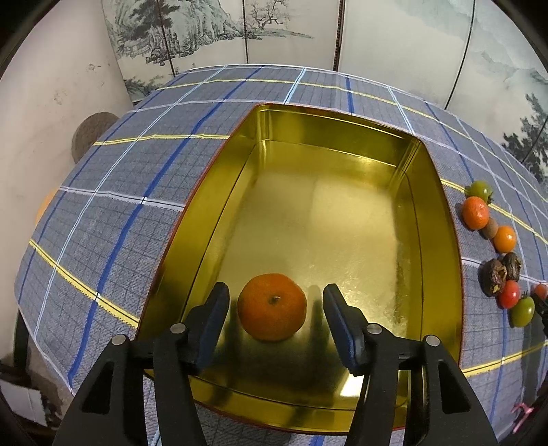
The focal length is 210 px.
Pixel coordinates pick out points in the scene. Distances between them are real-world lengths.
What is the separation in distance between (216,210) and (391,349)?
0.480 feet

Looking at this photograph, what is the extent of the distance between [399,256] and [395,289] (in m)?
0.030

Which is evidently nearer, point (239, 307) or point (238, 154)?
point (239, 307)

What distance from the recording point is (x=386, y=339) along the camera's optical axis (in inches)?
2.67

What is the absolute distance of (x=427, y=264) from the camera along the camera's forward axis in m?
0.140

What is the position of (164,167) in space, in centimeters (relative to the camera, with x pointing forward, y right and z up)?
(21.1, -12.7, 7.5)

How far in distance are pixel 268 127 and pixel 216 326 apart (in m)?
0.187

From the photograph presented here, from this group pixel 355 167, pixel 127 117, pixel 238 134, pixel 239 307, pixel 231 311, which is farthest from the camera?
pixel 127 117

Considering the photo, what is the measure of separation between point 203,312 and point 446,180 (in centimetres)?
29.8

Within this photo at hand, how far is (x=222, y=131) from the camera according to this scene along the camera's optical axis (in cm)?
24.1

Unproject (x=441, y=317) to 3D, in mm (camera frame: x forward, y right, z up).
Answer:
(104, 118, -60)

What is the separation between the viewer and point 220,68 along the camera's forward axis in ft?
1.343

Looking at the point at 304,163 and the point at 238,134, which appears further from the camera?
the point at 304,163

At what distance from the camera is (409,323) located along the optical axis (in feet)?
0.407

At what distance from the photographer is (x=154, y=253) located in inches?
6.17

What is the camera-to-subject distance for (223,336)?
125mm

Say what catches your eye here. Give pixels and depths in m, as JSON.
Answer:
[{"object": "mandarin", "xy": [272, 306], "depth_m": 0.105}, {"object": "toffee tin", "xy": [342, 137], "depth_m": 0.192}]

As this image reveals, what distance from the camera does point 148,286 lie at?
0.142 meters
